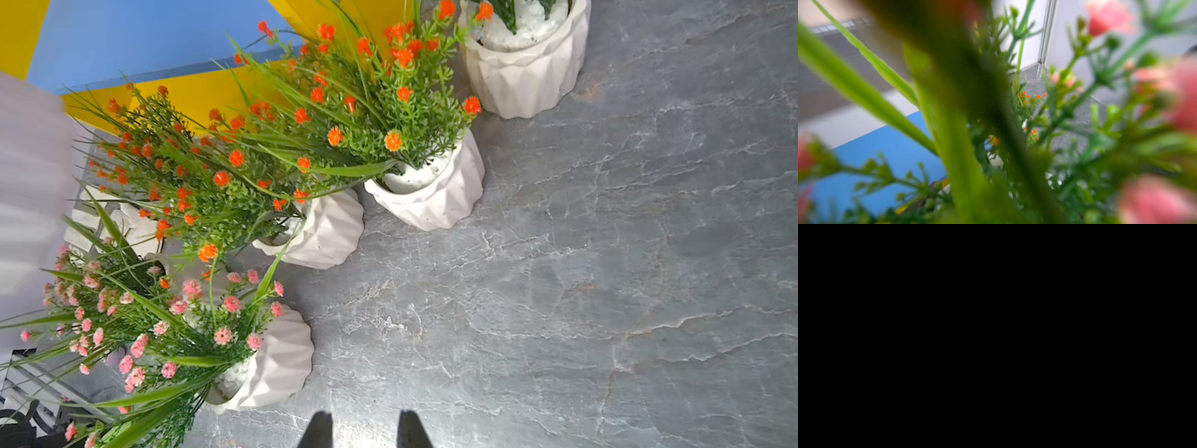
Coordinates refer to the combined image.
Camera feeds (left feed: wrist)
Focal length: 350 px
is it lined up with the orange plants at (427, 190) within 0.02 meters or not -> No
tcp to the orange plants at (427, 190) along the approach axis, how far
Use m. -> 0.173
